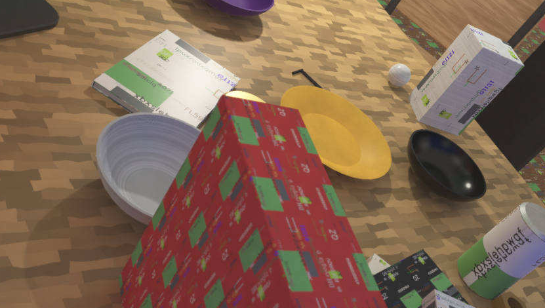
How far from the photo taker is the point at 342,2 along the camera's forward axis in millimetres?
1196

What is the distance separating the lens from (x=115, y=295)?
0.49 meters

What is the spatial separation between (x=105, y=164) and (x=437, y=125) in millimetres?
627

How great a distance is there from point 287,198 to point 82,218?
26.6 centimetres

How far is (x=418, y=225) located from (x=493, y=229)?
98mm

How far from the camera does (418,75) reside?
1.12 metres

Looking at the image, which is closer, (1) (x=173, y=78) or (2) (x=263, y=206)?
(2) (x=263, y=206)

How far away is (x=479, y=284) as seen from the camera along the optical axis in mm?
715

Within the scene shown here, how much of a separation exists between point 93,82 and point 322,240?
1.373ft

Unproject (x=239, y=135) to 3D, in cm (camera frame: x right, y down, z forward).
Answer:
(-2.0, -1.1, 35.0)

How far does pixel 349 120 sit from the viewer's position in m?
0.85

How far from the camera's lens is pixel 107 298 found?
18.97 inches

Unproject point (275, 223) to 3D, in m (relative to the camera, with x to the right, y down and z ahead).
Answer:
(0.002, 0.037, 0.312)

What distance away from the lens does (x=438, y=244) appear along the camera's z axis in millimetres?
763

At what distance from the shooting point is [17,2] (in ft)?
2.22

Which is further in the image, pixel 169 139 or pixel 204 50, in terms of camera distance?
pixel 204 50

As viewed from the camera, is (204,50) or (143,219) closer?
(143,219)
